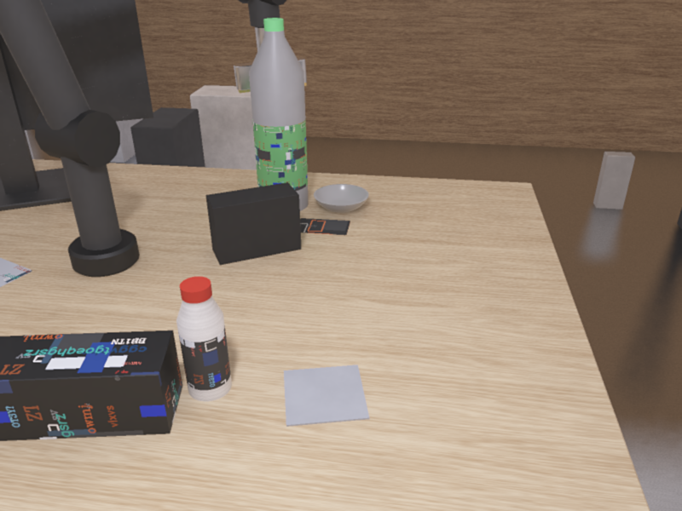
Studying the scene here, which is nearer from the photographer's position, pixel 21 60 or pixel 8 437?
pixel 8 437

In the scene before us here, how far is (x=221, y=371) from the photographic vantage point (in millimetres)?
610

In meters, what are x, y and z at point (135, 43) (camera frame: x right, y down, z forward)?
(-0.371, -0.382, 1.067)

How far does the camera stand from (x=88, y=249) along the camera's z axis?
83.9 cm

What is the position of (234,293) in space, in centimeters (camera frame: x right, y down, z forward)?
(-14.4, 5.1, 80.2)

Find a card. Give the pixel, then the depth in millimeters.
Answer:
(324, 226), 978 millimeters

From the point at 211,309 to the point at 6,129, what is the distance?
2.298 ft

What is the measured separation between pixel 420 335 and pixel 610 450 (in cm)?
24.0

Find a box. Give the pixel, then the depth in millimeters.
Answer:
(254, 222), 859 millimeters

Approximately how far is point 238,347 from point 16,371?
0.235 metres

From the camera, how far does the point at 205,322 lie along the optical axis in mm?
576

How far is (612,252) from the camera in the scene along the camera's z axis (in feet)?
8.185

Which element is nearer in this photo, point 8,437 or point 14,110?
point 8,437

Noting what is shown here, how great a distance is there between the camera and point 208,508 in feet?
1.651

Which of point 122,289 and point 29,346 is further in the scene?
point 122,289

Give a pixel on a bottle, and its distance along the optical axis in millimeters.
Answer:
(203, 341), 581 millimeters

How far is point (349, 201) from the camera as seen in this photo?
1.062 meters

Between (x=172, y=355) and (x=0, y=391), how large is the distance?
0.154m

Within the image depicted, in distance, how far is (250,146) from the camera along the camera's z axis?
8.497ft

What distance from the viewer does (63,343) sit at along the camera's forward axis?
0.583 m
